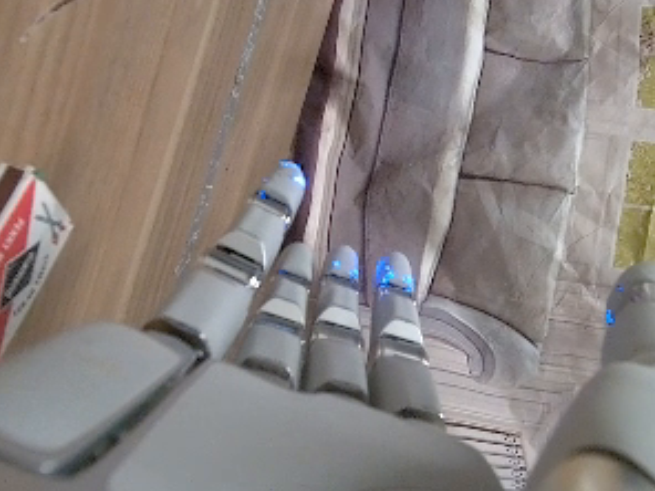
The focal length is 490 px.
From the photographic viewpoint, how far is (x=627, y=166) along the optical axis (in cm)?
57.9

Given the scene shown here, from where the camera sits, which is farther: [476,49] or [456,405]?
[476,49]

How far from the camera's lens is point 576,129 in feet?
1.967

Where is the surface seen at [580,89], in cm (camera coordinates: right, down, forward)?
(33.5, -18.8, 62.0)

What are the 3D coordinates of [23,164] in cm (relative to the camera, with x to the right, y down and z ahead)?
(-10.3, -2.5, 18.6)

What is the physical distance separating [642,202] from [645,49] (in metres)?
0.191

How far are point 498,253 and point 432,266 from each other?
0.088 m

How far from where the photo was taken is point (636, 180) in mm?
575

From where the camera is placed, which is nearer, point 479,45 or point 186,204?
point 186,204

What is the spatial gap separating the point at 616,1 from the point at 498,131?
9.58 inches

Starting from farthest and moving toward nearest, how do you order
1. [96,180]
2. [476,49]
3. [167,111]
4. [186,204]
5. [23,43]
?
1. [476,49]
2. [186,204]
3. [167,111]
4. [96,180]
5. [23,43]

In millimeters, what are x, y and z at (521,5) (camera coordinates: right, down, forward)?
(273, -307, 675)

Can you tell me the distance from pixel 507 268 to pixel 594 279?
0.108m

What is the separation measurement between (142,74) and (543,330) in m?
0.543

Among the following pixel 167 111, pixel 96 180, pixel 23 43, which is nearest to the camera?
pixel 23 43

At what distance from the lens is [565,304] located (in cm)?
59.6

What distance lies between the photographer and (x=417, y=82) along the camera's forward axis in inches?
26.40

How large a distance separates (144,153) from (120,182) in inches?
0.93

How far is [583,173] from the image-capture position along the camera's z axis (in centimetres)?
59.1

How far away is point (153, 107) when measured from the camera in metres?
0.266

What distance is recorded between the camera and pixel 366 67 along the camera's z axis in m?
0.663

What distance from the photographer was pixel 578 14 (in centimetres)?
66.5

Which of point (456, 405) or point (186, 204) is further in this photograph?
point (456, 405)
